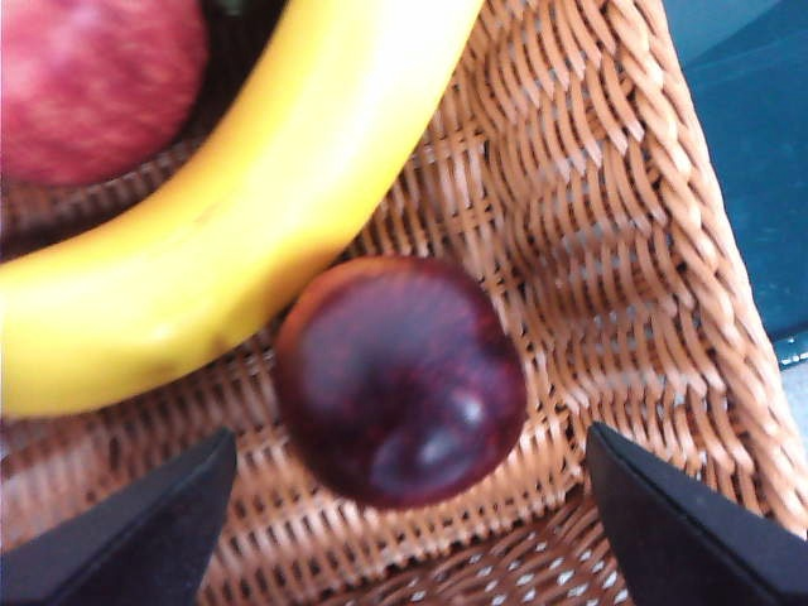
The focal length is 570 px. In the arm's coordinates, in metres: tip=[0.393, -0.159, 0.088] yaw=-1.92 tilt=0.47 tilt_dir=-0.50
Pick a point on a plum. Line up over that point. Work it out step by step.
Plum: at (402, 378)
Where the gripper would land: (418, 441)
Error right in the picture ≈ -0.004 m
Error up in the picture ≈ 0.013 m
Picture right, in the arm's axes = (cos(yaw), sin(yaw)) = (cos(-1.92), sin(-1.92)) = (-0.342, -0.940)
Picture up, in the arm's axes = (-sin(yaw), cos(yaw)) = (0.940, -0.342)
Move = error right * picture right + error up * picture up = -0.004 * (-0.342, -0.940) + 0.013 * (0.940, -0.342) = (0.014, -0.001) m
Target = tip + move = (0.393, -0.159) + (0.014, -0.001) = (0.407, -0.160) m
Length of the move = sqrt(0.014^2 + (-0.001)^2) = 0.014 m
Lined up to begin with (within 0.02 m)? 0.014 < 0.02, so yes
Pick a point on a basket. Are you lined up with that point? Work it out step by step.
Basket: at (607, 251)
Where the gripper would land: (418, 441)
Error right in the picture ≈ 0.051 m
Error up in the picture ≈ 0.045 m
Picture right, in the arm's axes = (cos(yaw), sin(yaw)) = (cos(-1.92), sin(-1.92)) = (-0.342, -0.940)
Picture up, in the arm's axes = (-sin(yaw), cos(yaw)) = (0.940, -0.342)
Move = error right * picture right + error up * picture up = 0.051 * (-0.342, -0.940) + 0.045 * (0.940, -0.342) = (0.025, -0.063) m
Target = tip + move = (0.393, -0.159) + (0.025, -0.063) = (0.418, -0.222) m
Length of the move = sqrt(0.025^2 + (-0.063)^2) = 0.068 m
Lined up (within 0.02 m)? 0.068 >= 0.02, so no
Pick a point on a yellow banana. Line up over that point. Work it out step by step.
Yellow banana: at (213, 240)
Where the gripper would land: (418, 441)
Error right in the picture ≈ -0.046 m
Error up in the picture ≈ 0.045 m
Picture right, in the arm's axes = (cos(yaw), sin(yaw)) = (cos(-1.92), sin(-1.92)) = (-0.342, -0.940)
Picture up, in the arm's axes = (-sin(yaw), cos(yaw)) = (0.940, -0.342)
Move = error right * picture right + error up * picture up = -0.046 * (-0.342, -0.940) + 0.045 * (0.940, -0.342) = (0.058, 0.028) m
Target = tip + move = (0.393, -0.159) + (0.058, 0.028) = (0.451, -0.131) m
Length of the move = sqrt(0.058^2 + 0.028^2) = 0.064 m
Lined up to begin with (within 0.02 m)? 0.064 >= 0.02, so no
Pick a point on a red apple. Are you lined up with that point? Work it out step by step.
Red apple: at (95, 82)
Where the gripper would land: (418, 441)
Error right in the picture ≈ -0.066 m
Error up in the picture ≈ 0.072 m
Picture right, in the arm's axes = (cos(yaw), sin(yaw)) = (cos(-1.92), sin(-1.92)) = (-0.342, -0.940)
Picture up, in the arm's axes = (-sin(yaw), cos(yaw)) = (0.940, -0.342)
Move = error right * picture right + error up * picture up = -0.066 * (-0.342, -0.940) + 0.072 * (0.940, -0.342) = (0.090, 0.037) m
Target = tip + move = (0.393, -0.159) + (0.090, 0.037) = (0.483, -0.122) m
Length of the move = sqrt(0.090^2 + 0.037^2) = 0.097 m
Lined up (within 0.02 m)? 0.097 >= 0.02, so no
